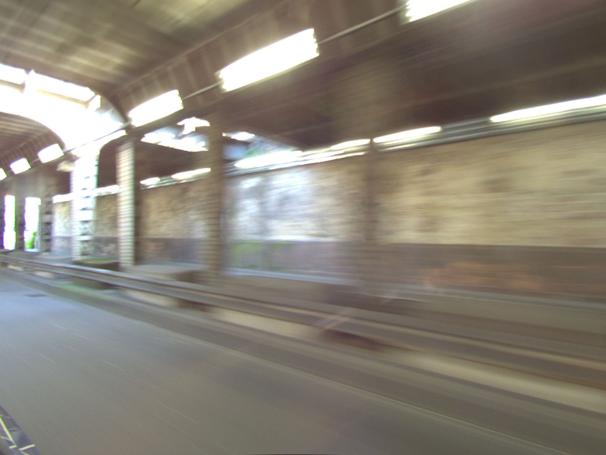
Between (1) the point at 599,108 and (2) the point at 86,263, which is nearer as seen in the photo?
(1) the point at 599,108

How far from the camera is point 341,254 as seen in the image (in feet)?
40.5

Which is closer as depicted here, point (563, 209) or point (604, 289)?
point (604, 289)

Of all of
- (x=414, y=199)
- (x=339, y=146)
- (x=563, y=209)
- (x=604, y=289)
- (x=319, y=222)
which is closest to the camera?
(x=604, y=289)

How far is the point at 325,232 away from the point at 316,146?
284cm

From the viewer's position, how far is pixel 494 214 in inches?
377

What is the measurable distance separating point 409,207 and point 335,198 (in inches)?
104

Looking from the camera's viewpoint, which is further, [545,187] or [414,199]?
[414,199]

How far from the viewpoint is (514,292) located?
28.6ft

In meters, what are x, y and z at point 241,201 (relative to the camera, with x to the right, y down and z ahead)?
(-2.56, -1.04, 15.72)

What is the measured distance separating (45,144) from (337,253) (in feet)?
32.7

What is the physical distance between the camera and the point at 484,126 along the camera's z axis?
9563mm

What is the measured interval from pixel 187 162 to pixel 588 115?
15025 millimetres

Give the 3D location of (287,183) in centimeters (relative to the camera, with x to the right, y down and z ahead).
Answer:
(-60, -161, 1412)

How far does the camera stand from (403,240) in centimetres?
1098

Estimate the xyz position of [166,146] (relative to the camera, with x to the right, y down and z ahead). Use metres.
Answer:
(-5.27, -3.03, 14.49)

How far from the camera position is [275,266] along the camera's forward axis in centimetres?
1424

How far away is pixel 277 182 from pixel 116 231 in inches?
553

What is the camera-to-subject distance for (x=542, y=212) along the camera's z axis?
8924 mm

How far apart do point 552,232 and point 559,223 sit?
0.24 meters

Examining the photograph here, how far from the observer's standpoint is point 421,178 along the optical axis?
10.8m

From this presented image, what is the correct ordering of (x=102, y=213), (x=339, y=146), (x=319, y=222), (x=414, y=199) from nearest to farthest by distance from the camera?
(x=414, y=199) → (x=339, y=146) → (x=319, y=222) → (x=102, y=213)

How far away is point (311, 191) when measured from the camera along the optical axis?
13.4 m
